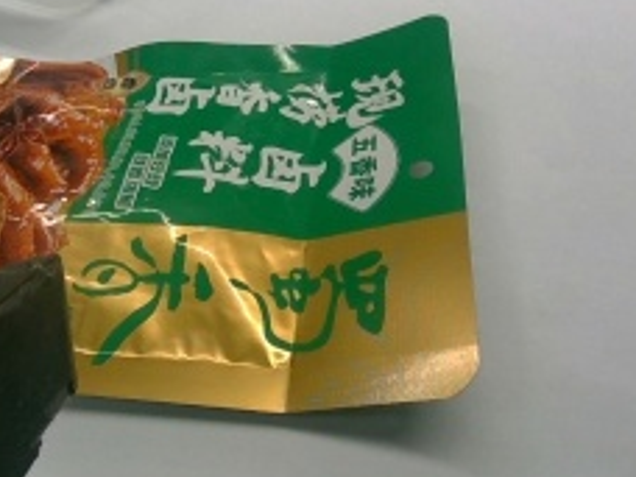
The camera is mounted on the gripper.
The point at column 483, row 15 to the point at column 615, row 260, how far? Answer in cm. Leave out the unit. 16.2
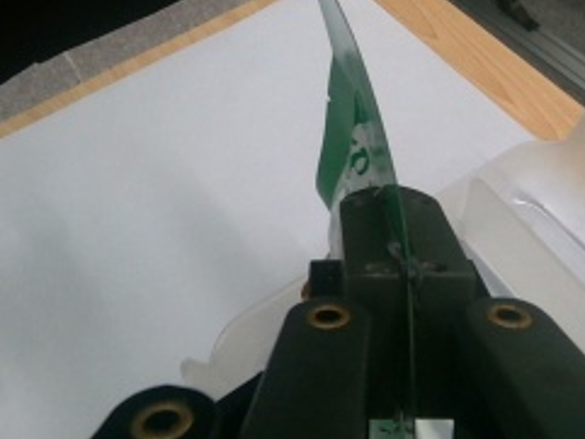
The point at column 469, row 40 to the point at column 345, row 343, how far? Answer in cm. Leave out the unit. 42.2
